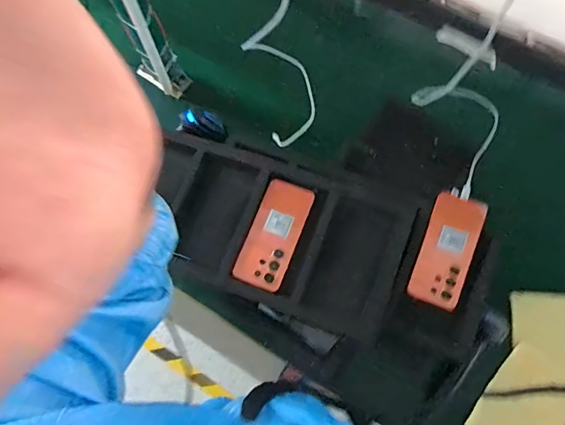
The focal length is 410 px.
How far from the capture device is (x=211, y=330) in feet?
2.83

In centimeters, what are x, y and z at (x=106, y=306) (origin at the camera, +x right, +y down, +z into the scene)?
(-11.3, 6.1, 26.8)

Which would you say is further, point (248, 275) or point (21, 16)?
point (248, 275)

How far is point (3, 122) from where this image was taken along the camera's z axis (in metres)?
0.09

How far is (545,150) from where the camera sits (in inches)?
26.87

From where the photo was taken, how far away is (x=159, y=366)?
0.53 meters

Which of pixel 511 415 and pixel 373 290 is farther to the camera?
pixel 511 415

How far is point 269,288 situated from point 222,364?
21.6cm

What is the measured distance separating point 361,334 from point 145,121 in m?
0.57

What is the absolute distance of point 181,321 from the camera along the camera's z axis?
2.729ft

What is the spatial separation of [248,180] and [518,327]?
0.58 m

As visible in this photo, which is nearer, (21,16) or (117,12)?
(21,16)

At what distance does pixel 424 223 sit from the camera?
25.76 inches

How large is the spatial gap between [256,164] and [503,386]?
0.62m

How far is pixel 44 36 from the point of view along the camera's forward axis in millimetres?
101

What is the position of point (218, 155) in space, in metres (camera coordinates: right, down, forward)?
(-0.105, -0.093, 0.689)

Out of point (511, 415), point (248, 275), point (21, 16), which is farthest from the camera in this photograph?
point (511, 415)

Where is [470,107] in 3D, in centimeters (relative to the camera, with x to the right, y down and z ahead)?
(30.4, -16.7, 66.9)

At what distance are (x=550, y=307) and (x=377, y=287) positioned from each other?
36.7cm

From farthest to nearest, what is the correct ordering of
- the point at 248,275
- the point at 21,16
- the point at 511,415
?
1. the point at 511,415
2. the point at 248,275
3. the point at 21,16

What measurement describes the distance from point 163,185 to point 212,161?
0.286 ft

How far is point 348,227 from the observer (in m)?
0.65

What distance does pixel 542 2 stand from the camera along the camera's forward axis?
36.9 cm
